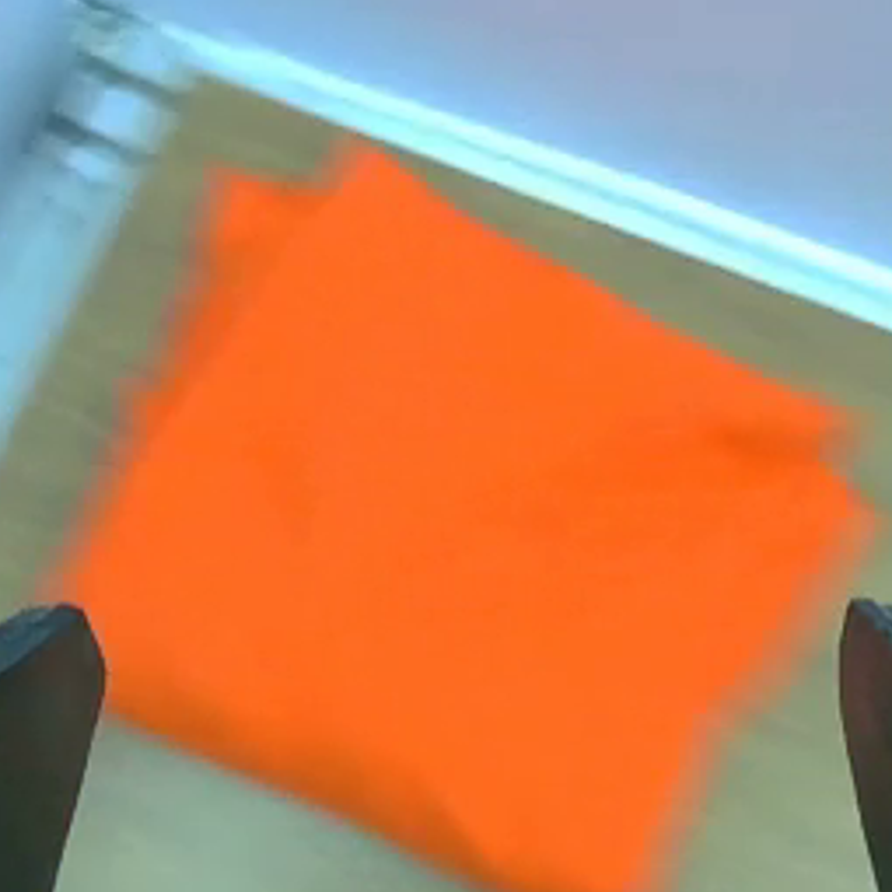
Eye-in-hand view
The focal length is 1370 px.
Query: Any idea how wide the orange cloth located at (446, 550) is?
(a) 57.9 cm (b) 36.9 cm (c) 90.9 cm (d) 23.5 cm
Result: (d) 23.5 cm
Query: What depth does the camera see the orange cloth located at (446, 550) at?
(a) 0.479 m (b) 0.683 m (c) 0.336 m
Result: (a) 0.479 m
